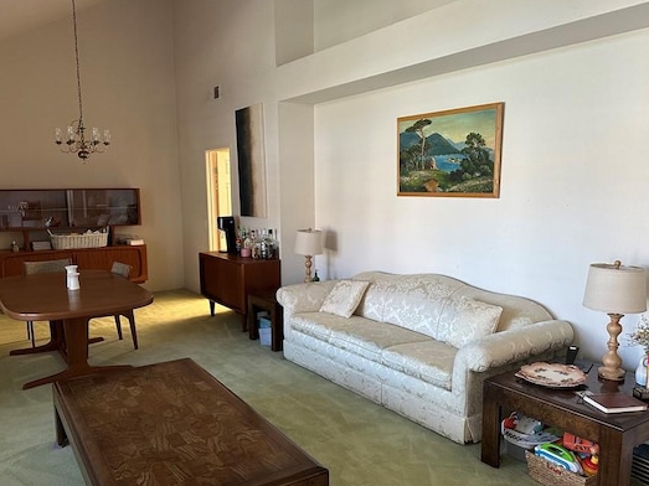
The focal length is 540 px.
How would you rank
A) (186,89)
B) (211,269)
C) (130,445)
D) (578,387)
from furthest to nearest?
1. (186,89)
2. (211,269)
3. (578,387)
4. (130,445)

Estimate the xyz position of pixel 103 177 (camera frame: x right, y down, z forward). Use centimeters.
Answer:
(-292, -86, 714)

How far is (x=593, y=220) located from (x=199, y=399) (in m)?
2.57

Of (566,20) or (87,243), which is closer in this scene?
(566,20)

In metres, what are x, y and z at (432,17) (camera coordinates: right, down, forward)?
(0.72, -1.50, 3.68)

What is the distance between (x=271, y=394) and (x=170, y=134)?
4913 mm

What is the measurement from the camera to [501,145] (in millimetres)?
3851

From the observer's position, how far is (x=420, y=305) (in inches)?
161

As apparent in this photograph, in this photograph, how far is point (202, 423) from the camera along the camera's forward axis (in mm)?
2481

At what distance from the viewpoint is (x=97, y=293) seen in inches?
161

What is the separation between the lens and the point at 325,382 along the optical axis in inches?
162

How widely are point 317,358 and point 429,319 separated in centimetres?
95

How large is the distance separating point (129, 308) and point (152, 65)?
4755mm

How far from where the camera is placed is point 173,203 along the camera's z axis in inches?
304

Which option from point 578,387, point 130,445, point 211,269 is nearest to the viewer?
point 130,445

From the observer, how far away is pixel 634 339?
3.04 meters

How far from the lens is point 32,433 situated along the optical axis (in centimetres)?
325

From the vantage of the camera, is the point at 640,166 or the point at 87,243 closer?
the point at 640,166

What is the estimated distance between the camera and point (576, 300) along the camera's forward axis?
3.48m

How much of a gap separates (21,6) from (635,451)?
6.05 metres

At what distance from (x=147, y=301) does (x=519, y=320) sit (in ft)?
8.44

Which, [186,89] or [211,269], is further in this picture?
[186,89]

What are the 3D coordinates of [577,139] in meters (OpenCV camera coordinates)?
(1.58, -0.64, 3.43)
